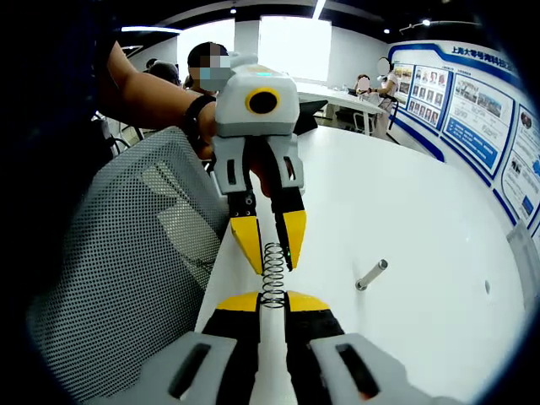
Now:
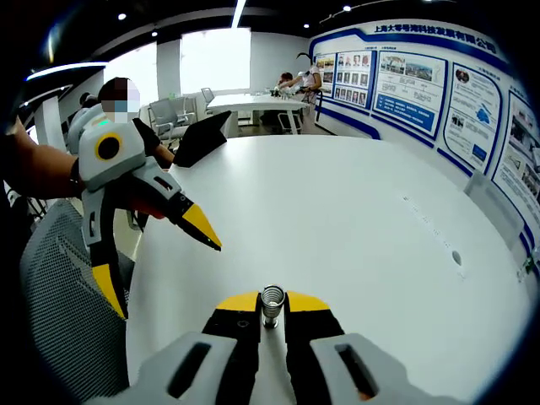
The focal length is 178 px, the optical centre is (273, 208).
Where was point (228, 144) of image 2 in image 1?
[317, 131]
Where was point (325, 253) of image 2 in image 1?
[401, 243]
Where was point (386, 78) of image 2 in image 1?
[459, 102]
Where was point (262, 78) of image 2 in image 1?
[340, 74]
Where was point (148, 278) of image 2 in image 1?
hidden
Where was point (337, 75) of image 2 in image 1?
[413, 88]
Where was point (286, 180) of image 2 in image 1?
[373, 176]
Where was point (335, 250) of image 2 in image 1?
[408, 243]
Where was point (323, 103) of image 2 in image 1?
[397, 113]
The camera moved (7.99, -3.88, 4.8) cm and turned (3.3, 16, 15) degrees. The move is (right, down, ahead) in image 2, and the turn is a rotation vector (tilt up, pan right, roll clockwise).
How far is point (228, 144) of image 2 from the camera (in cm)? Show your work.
Same point in image 1: (317, 131)
Lens distortion: too large to triangulate
Depth ≈ 58.2 cm
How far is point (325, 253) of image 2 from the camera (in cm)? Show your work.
Same point in image 1: (401, 243)
Lens distortion: too large to triangulate
Depth ≈ 24.6 cm
